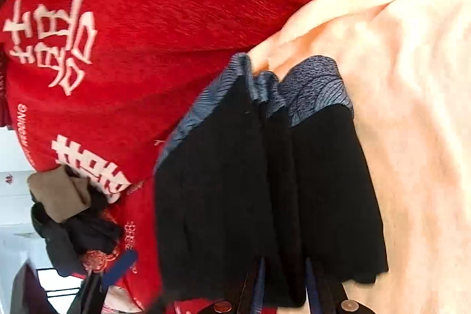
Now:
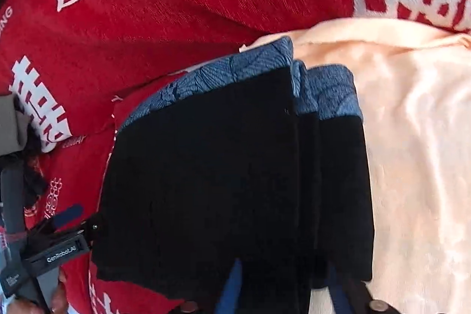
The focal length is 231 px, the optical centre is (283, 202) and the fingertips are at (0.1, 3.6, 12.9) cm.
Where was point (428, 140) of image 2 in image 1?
[433, 98]
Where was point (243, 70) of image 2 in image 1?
[217, 96]
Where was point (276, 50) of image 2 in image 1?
[230, 69]
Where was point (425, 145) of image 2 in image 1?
[430, 104]
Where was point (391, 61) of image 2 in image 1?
[373, 25]
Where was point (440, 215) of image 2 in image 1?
[461, 184]
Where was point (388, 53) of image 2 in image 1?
[369, 17]
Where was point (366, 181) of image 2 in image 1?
[360, 168]
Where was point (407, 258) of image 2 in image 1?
[431, 240]
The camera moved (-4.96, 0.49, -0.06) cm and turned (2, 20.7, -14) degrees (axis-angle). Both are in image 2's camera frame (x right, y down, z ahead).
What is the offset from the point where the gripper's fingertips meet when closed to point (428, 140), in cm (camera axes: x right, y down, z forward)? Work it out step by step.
Same point in image 1: (433, 98)
Lens distortion: noticeable, but triangulation still works here
Corrected for the turn = (433, 98) rotated by (-2, -20.7, 14) degrees = (348, 146)
Shift in x = 348 - 428 = -80 px
Pixels from centre = 348 - 283 = 65 px
Depth = (focal length * move right - pixels from centre * move ahead) / shift = (231 * (-4.96) - 65 * (-0.06)) / (-80) = (-1145.76 - (-3.9)) / (-80) = -1141.86 / (-80) = 14.3 cm
Right of the camera ≈ 10.8 cm
Down from the camera ≈ -4.7 cm
Offset = (right, down, depth) - fingertips = (10.8, -4.7, 14.3) - (0.1, 3.6, 12.9) = (10.7, -8.3, 1.4) cm
Between the fingers? no
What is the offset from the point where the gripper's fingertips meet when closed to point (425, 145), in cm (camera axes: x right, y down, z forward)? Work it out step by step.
Same point in image 1: (430, 104)
Lens distortion: noticeable, but triangulation still works here
Corrected for the turn = (430, 104) rotated by (-2, -20.7, 14) degrees = (345, 150)
Shift in x = 345 - 425 = -80 px
Pixels from centre = 345 - 283 = 62 px
Depth = (focal length * move right - pixels from centre * move ahead) / shift = (231 * (-4.96) - 62 * (-0.06)) / (-80) = (-1145.76 - (-3.72)) / (-80) = -1142.04 / (-80) = 14.3 cm
Right of the camera ≈ 10.4 cm
Down from the camera ≈ -4.3 cm
Offset = (right, down, depth) - fingertips = (10.4, -4.3, 14.3) - (0.1, 3.6, 12.9) = (10.3, -7.9, 1.4) cm
Between the fingers? no
